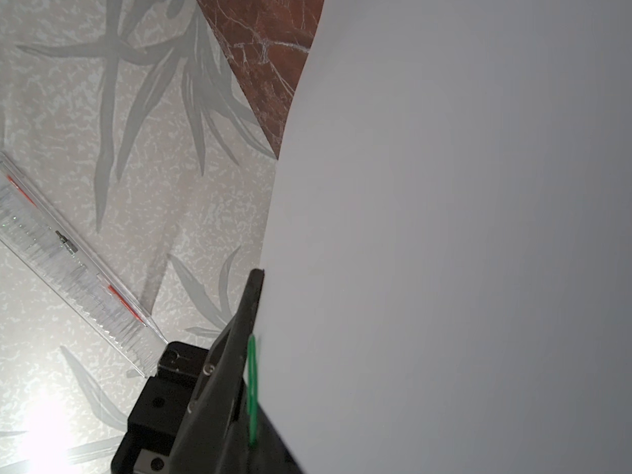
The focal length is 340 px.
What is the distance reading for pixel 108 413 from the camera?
0.595 meters

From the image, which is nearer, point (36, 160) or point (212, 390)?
point (212, 390)

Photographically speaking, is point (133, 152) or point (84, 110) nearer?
point (84, 110)

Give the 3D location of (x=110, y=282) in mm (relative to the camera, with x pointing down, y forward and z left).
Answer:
(73, 534, 353)

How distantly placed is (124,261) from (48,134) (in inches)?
8.58

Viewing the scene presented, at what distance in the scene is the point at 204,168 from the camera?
596mm

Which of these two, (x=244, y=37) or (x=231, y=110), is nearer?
(x=244, y=37)

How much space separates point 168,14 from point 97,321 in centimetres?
48.0

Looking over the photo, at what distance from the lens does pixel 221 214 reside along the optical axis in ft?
2.112

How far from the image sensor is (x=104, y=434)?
603 millimetres

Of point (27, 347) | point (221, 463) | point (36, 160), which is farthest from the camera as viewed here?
point (27, 347)

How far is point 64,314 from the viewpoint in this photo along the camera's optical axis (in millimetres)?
500

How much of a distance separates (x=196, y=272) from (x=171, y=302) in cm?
7.2

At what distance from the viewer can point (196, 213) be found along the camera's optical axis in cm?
60.9

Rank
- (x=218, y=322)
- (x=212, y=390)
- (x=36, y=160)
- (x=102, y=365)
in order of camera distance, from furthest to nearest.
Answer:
(x=218, y=322), (x=102, y=365), (x=36, y=160), (x=212, y=390)

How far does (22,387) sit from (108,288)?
207 millimetres

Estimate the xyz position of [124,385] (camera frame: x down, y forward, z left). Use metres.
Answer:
(0.269, 0.602, 0.371)

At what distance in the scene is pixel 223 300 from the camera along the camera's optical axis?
70.0 cm

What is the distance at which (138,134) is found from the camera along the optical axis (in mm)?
508

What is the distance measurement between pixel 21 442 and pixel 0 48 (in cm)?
58.7

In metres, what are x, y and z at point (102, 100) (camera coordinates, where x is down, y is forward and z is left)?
(-0.191, 0.462, 0.319)

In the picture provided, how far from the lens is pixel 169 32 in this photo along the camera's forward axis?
50.0 centimetres

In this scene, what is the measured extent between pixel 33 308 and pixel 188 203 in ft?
0.972
